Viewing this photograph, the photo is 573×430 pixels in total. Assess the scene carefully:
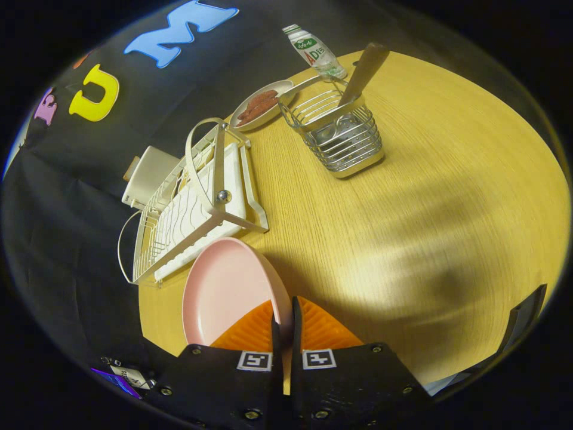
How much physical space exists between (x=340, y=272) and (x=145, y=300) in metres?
0.660

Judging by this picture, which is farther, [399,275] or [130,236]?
[130,236]

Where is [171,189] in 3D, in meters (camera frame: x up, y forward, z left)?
(0.096, 0.543, 0.365)

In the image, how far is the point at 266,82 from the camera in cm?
51.2

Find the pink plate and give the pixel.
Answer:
(225, 286)

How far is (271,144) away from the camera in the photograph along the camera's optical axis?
35.3 centimetres

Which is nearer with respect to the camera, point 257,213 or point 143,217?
point 257,213

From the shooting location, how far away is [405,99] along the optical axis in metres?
0.207

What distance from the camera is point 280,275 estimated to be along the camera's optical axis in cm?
20.9

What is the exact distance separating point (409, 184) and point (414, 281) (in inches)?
4.13

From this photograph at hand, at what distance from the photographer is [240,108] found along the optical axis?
0.480m

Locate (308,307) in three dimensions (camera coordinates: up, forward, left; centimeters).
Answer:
(-7.1, 11.7, -1.5)

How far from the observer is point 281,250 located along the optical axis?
0.226m

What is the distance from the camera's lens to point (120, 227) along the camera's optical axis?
78.2cm

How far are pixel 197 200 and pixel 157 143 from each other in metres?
0.515

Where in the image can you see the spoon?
[366, 68]

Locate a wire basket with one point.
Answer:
(345, 134)

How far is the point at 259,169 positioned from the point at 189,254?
0.218 metres

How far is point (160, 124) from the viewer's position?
1.864 feet

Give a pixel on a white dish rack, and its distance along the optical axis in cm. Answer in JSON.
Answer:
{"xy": [193, 203], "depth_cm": 42.4}

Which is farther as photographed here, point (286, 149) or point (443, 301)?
point (286, 149)
